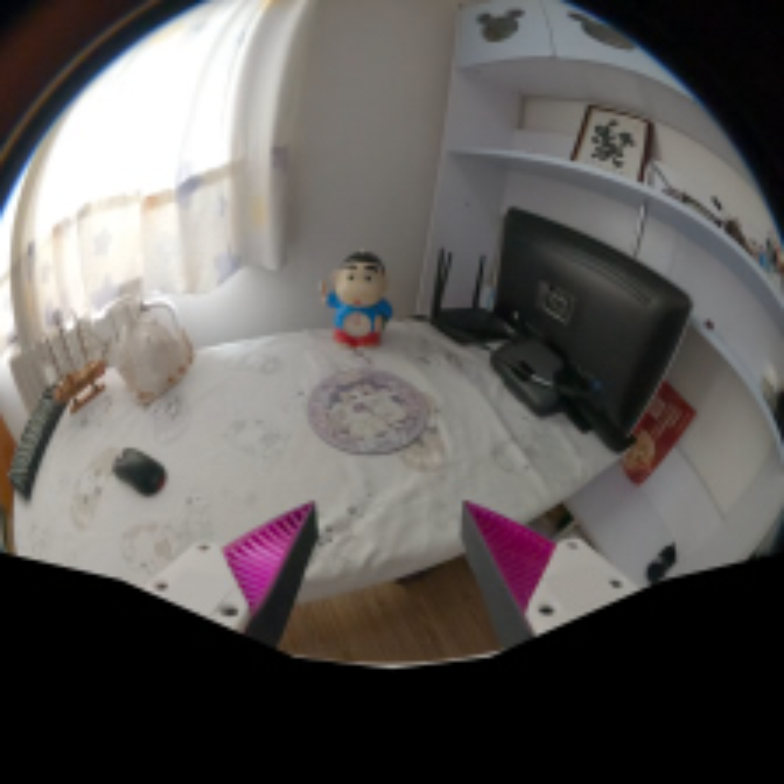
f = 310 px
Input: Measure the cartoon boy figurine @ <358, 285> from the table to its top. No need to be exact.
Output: around 8 inches
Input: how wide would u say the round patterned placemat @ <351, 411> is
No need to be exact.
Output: around 9 inches
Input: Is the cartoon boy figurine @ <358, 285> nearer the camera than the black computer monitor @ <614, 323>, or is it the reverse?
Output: the black computer monitor
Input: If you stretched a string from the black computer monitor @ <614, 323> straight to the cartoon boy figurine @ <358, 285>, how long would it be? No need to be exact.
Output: around 20 inches
